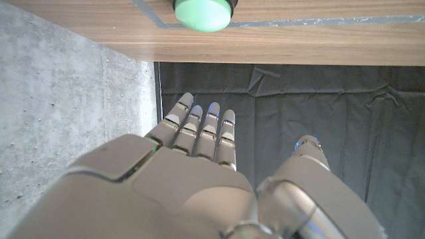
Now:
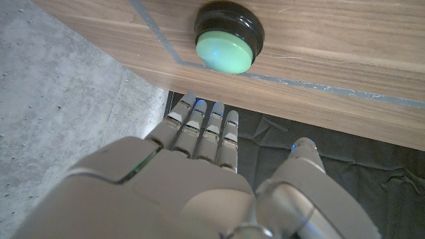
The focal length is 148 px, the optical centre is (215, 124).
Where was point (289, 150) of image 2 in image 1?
[283, 94]
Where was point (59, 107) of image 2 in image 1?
[52, 105]
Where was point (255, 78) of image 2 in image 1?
[245, 26]
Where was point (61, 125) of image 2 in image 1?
[61, 121]
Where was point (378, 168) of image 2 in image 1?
[364, 92]
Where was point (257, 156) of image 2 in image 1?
[254, 107]
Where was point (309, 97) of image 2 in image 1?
[299, 36]
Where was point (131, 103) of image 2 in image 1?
[119, 84]
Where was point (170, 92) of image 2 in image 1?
[156, 63]
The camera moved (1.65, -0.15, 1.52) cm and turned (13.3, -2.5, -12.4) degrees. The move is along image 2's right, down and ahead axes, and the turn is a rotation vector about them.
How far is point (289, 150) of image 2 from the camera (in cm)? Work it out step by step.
In image 1: (283, 94)
Lens distortion: small
Corrected for the turn = (283, 94) rotated by (-13.3, 2.5, 12.4) degrees = (292, 144)
Disparity in y = 144 - 150 = -6 px, too small to triangulate
Depth by eye: about 48.4 cm
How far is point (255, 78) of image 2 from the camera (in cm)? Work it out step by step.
In image 1: (245, 26)
Lens distortion: small, but non-square pixels can throw off triangulation
Depth by eye: about 27.0 cm
